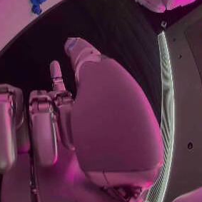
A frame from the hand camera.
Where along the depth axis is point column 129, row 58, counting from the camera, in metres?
About 1.091m

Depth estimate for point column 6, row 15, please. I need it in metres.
About 0.093m

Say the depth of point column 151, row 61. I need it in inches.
About 59.5in

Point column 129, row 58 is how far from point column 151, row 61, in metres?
About 0.692m

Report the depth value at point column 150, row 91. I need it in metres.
About 1.318m

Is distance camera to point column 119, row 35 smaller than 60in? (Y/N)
Y

